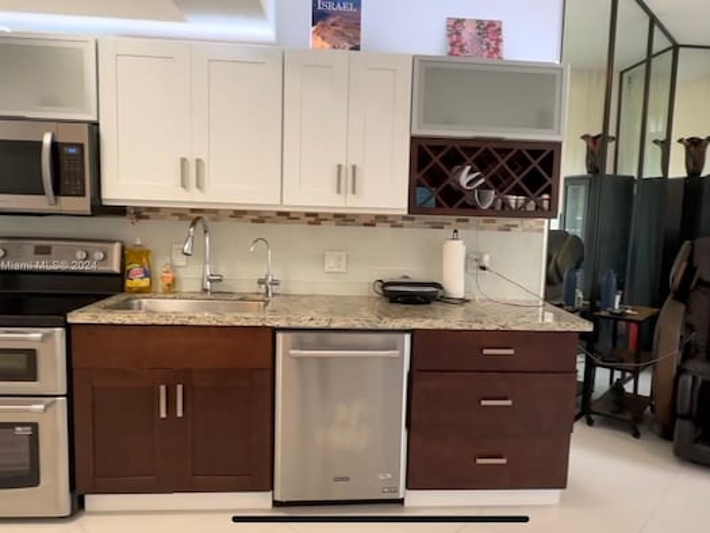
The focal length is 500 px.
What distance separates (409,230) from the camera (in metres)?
2.69

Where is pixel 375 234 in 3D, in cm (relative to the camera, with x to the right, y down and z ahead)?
(11, -17, 268)

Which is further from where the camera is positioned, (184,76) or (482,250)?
(482,250)

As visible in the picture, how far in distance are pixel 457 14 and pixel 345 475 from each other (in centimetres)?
237

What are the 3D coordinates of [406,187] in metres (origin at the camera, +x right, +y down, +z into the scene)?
(0.24, -0.38, 2.37)

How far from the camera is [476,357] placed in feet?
6.98

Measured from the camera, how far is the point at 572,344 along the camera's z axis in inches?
85.0

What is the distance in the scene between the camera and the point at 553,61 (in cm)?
269

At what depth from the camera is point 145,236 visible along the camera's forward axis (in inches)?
103

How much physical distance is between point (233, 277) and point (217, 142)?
724 mm

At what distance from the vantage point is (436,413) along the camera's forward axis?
7.04ft

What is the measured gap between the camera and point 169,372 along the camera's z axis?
2048 mm

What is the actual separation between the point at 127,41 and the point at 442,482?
7.84ft

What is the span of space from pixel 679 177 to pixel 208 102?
3893mm

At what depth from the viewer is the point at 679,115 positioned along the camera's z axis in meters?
4.30

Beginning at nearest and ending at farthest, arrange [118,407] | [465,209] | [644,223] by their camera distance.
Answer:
[118,407], [465,209], [644,223]

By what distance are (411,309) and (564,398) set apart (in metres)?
0.77

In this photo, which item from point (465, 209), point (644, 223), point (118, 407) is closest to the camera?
point (118, 407)

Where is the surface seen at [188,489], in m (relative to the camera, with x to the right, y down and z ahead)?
(-0.71, 0.95, 2.13)

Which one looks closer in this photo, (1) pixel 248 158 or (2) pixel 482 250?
(1) pixel 248 158

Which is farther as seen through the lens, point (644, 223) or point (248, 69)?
point (644, 223)

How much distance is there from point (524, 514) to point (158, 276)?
2101 mm

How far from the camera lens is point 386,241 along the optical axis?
8.82 feet
